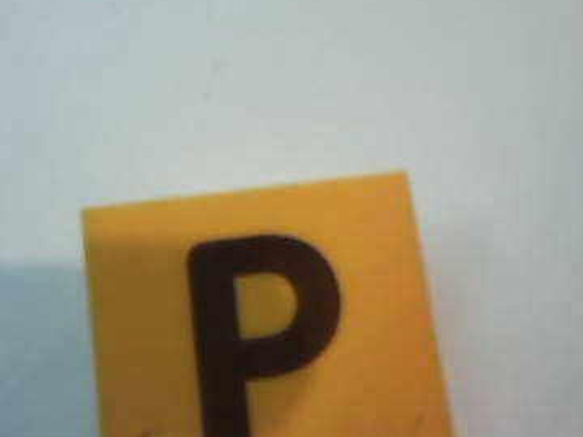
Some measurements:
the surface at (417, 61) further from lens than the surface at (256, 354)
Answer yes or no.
yes

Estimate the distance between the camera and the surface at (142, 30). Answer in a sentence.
The surface at (142, 30) sits 17.0cm from the camera.

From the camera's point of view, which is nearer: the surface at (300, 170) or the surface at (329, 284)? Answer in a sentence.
Between the surface at (300, 170) and the surface at (329, 284), the one that comes first in depth is the surface at (329, 284).

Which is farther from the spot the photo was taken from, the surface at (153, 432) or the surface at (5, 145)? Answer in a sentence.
Between the surface at (5, 145) and the surface at (153, 432), the one that lies farther from the camera is the surface at (5, 145).

